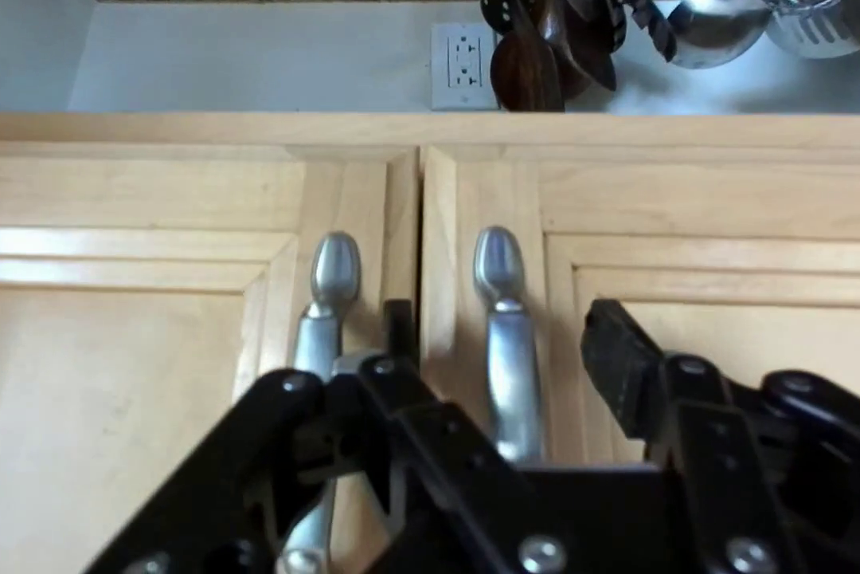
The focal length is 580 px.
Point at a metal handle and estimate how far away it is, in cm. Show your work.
Location: (513, 375)
Opposite edges: (486, 348), (534, 342)
Size in the image = sqrt((534 - 486)**2 + (348 - 342)**2) = 48 px
Actual size ~ 1.3 cm
Depth = focal length * actual size / size in the image = 580 * 1.3 / 48 = 15.7 cm
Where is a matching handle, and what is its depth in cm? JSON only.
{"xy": [335, 274], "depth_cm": 18.1}
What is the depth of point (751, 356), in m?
0.182
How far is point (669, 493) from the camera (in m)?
0.090
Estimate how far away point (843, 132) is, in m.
0.222
